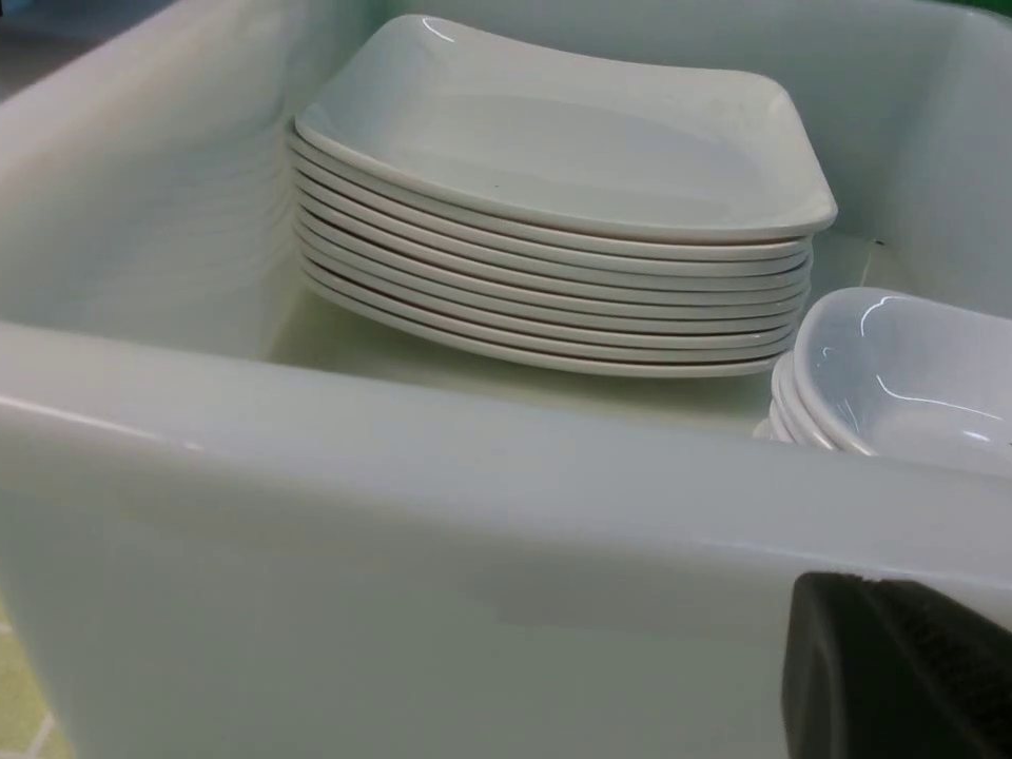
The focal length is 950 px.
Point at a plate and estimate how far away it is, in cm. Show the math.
Position in the image: (552, 138)
Opposite edges: (320, 92), (824, 180)
Apparent size = √((824 − 320)² + (180 − 92)²) = 512 px
Real size ≈ 23.7 cm
Distance = focal length × real size / apparent size = 950 × 23.7 / 512 = 44.0 cm
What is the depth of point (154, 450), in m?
0.145
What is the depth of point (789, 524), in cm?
14.0
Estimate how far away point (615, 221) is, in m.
0.382
